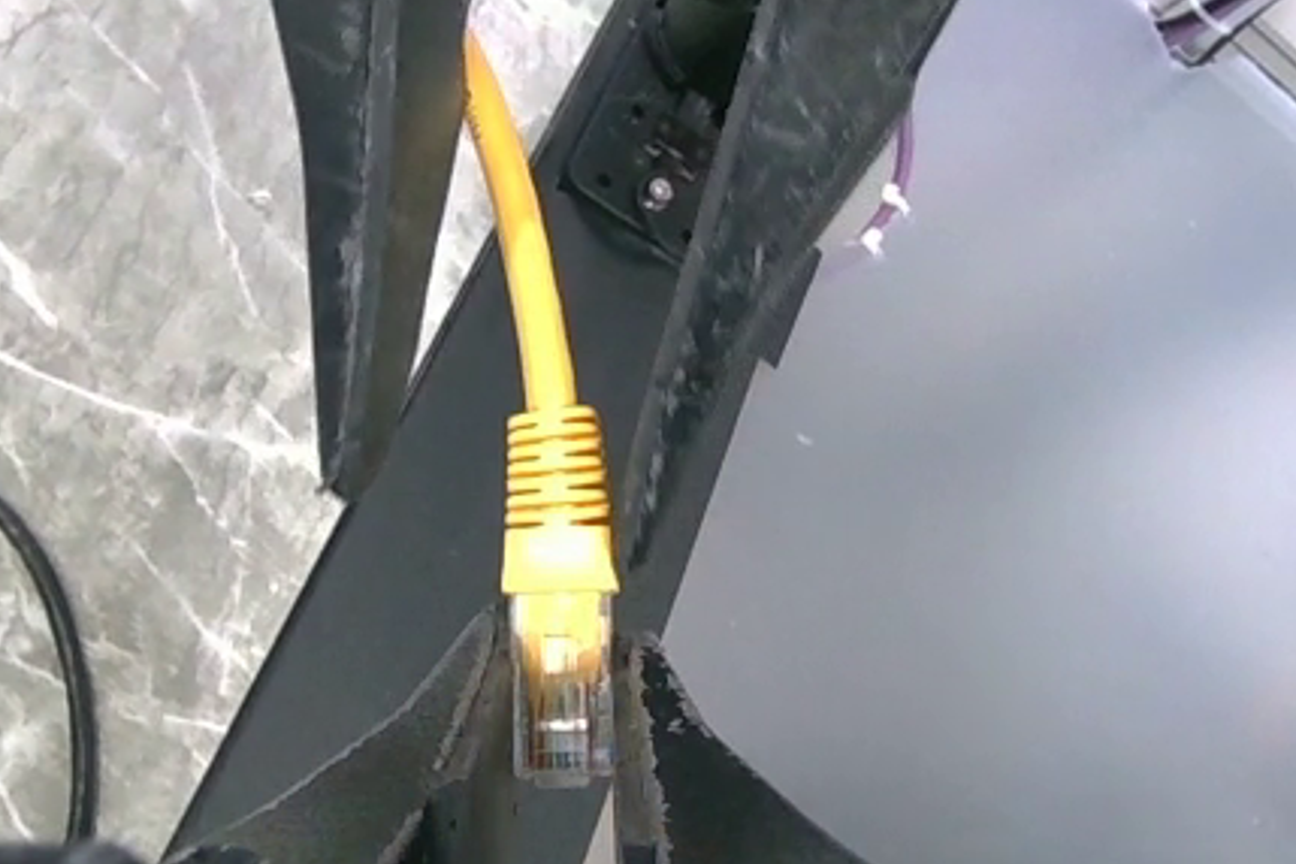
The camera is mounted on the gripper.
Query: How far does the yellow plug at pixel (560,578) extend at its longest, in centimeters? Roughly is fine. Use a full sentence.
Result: A ruler laid along the yellow plug at pixel (560,578) would read about 4 cm.
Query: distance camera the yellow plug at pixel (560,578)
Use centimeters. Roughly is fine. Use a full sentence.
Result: From the viewpoint of this photo, the yellow plug at pixel (560,578) is 14 cm away.
